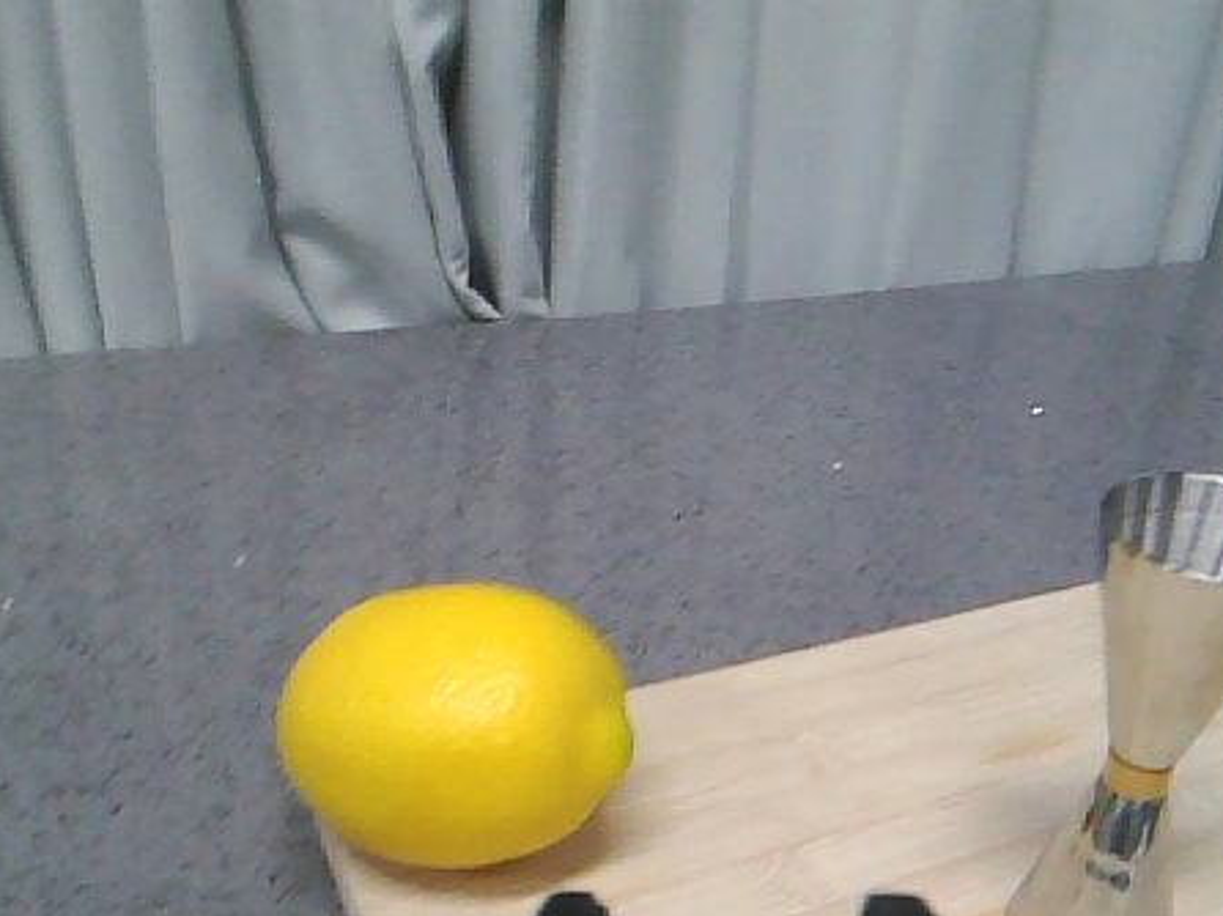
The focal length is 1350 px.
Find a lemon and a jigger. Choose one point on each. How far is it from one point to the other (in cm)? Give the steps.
Lemon: at (453, 733), depth: about 29.9 cm
Jigger: at (1210, 560), depth: about 28.5 cm
Offset across the image: about 16.6 cm
Depth offset = 29.9 - 28.5 = 1.4 cm
Total distance = sqrt(offset across the image^2 + depth offset^2) = sqrt(16.6^2 + 1.4^2) = 16.7 cm
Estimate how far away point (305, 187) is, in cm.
61.6
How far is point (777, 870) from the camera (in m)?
0.345
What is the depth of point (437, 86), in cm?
60.0
